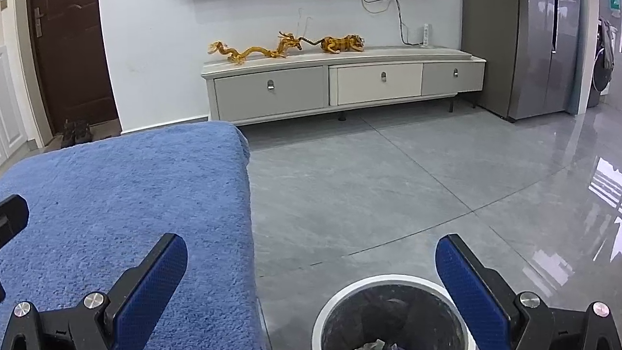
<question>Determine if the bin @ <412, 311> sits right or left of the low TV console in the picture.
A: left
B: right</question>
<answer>B</answer>
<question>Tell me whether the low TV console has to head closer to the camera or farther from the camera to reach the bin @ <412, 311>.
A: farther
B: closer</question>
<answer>B</answer>
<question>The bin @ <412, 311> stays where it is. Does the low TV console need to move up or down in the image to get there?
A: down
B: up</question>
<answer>A</answer>
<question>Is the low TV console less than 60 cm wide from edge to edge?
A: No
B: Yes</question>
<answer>B</answer>
